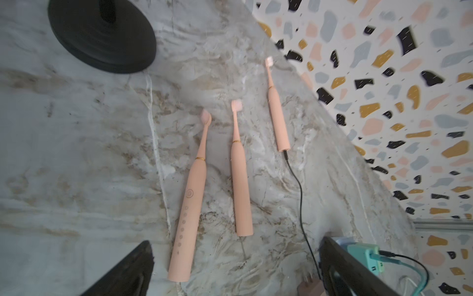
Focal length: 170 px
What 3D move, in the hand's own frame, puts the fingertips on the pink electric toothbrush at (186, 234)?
left by 2.2in, then down by 3.0in, then forward by 2.8in
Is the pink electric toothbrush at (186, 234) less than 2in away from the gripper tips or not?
no
